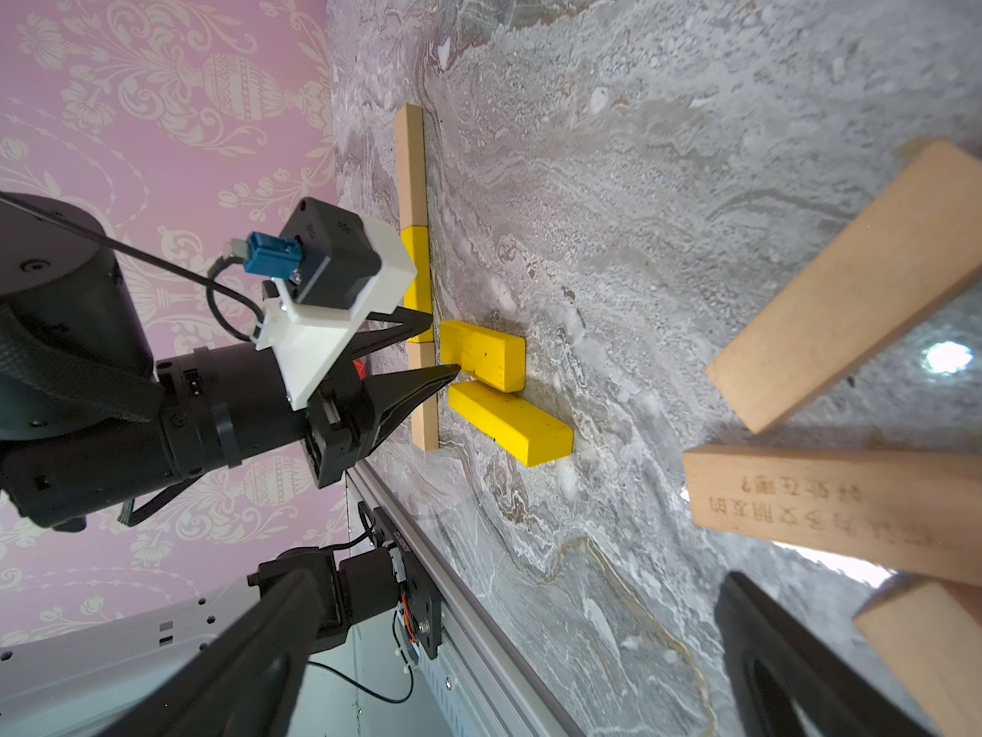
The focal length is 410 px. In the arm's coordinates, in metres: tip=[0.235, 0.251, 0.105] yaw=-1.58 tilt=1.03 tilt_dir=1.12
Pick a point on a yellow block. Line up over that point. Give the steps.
Yellow block: pixel (533, 436)
Spot straight below the gripper: (714, 511)
Error right in the picture: about -0.086 m
Error up in the picture: about 0.006 m
Picture right, in the arm's axes = (cos(yaw), sin(yaw)) = (cos(-1.58), sin(-1.58)) = (-0.009, -1.000)
Picture up, in the arm's axes = (-sin(yaw), cos(yaw)) = (1.000, -0.009)
Move = error right * picture right + error up * picture up = -0.086 * (-0.009, -1.000) + 0.006 * (1.000, -0.009) = (0.007, 0.086) m
Target = tip + move = (0.235, 0.251) + (0.007, 0.086) = (0.242, 0.337) m
Distance to move = sqrt(0.007^2 + 0.086^2) = 0.086 m
Lined up before the move (within 0.02 m)? 0.086 >= 0.02, so no
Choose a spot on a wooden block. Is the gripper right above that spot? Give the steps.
Wooden block: pixel (955, 213)
Spot straight below the gripper: (714, 511)
Error right in the picture: about 0.051 m
Error up in the picture: about 0.080 m
Picture right, in the arm's axes = (cos(yaw), sin(yaw)) = (cos(-1.58), sin(-1.58)) = (-0.009, -1.000)
Picture up, in the arm's axes = (-sin(yaw), cos(yaw)) = (1.000, -0.009)
Move = error right * picture right + error up * picture up = 0.051 * (-0.009, -1.000) + 0.080 * (1.000, -0.009) = (0.080, -0.052) m
Target = tip + move = (0.235, 0.251) + (0.080, -0.052) = (0.315, 0.199) m
Distance to move = sqrt(0.080^2 + (-0.052)^2) = 0.095 m
Lined up (within 0.02 m)? 0.095 >= 0.02, so no
